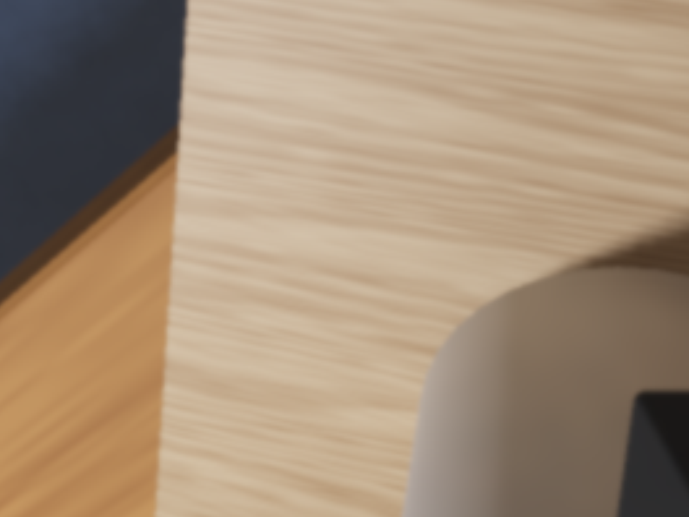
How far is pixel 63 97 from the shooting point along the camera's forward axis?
46.44 inches

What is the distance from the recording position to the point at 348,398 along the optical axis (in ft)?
0.783

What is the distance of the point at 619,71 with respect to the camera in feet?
0.636

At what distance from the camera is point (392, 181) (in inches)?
8.30

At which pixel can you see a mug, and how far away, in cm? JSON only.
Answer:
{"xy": [551, 507], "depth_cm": 16.9}
